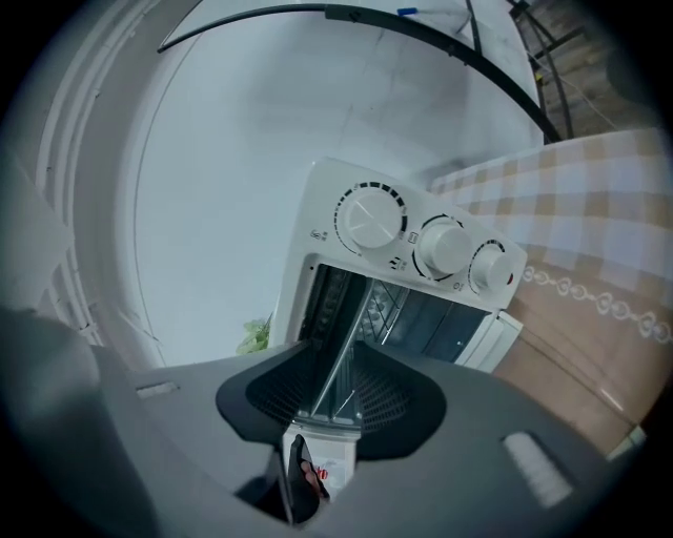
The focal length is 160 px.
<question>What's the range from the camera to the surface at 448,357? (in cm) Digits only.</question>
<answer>18.5</answer>
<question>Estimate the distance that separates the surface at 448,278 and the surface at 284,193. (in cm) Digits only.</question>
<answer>50.4</answer>
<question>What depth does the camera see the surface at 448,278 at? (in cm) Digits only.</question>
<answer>11.8</answer>
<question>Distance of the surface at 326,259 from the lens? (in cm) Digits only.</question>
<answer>12.0</answer>
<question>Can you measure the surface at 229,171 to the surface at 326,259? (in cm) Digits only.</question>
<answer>59.5</answer>
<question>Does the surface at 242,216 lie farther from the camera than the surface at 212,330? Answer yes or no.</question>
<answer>no</answer>
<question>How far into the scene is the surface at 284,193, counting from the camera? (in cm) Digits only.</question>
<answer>47.6</answer>
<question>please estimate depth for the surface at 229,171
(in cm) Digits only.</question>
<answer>45.6</answer>
